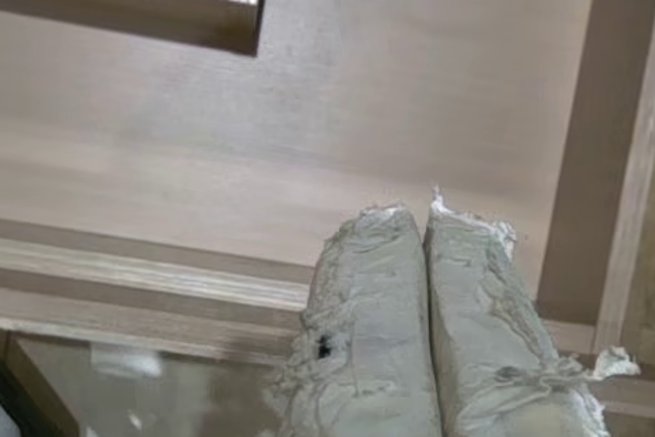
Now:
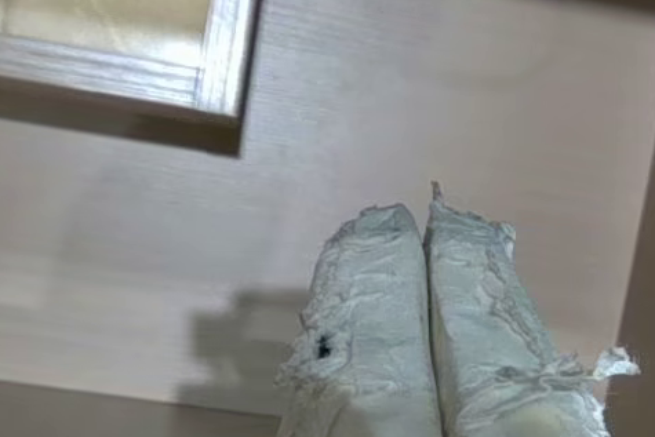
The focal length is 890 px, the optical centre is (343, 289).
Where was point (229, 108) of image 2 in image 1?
[252, 5]
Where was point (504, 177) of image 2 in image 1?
[461, 75]
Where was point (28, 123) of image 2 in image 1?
[93, 27]
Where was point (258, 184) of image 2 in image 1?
[270, 77]
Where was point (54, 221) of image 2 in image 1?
[112, 104]
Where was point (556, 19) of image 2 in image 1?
out of view
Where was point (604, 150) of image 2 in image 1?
[541, 55]
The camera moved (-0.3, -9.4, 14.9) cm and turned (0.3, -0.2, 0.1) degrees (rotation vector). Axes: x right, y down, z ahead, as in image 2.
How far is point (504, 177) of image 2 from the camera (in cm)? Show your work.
Same point in image 1: (461, 75)
Lens distortion: small
With the camera's turn undone = (461, 75) rotated by (-0.3, 0.2, -0.1) degrees = (464, 80)
Parallax in y = 80 − 177 = -97 px
Pixels from centre = 80 − 289 = -209 px
Depth = (focal length × move down − pixels from centre × move ahead) / parallax = (890 × (-9.4) − (-209) × 14.9) / (-97) = (-8366 − (-3114.1)) / (-97) = -5251.9 / (-97) = 54.1 cm
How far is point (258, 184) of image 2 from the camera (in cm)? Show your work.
Same point in image 1: (270, 77)
Lens distortion: small
With the camera's turn undone = (270, 77) rotated by (-0.3, 0.2, -0.1) degrees = (273, 82)
Parallax in y = 82 − 184 = -102 px
Pixels from centre = 82 − 289 = -207 px
Depth = (focal length × move down − pixels from centre × move ahead) / parallax = (890 × (-9.4) − (-207) × 14.9) / (-102) = (-8366 − (-3084.3)) / (-102) = -5281.7 / (-102) = 51.8 cm
